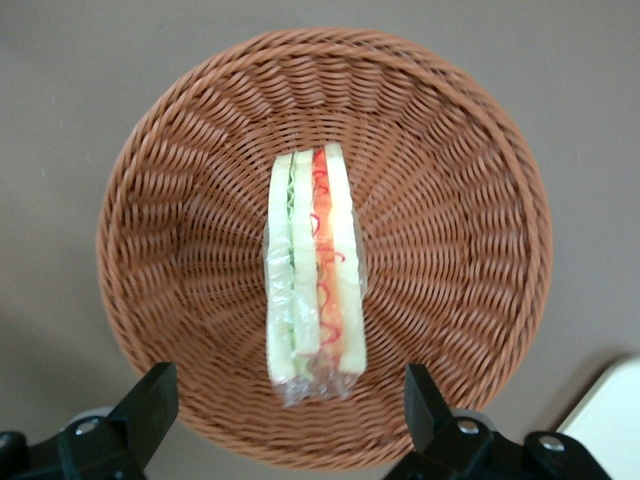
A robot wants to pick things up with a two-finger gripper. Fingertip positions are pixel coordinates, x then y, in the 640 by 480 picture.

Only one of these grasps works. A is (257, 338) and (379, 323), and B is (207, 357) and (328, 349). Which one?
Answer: A

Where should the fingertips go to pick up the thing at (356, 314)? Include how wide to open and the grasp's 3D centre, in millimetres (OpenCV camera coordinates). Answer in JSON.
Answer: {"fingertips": [[251, 309], [383, 285]], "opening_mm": 72, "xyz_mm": [-3, 28, 207]}

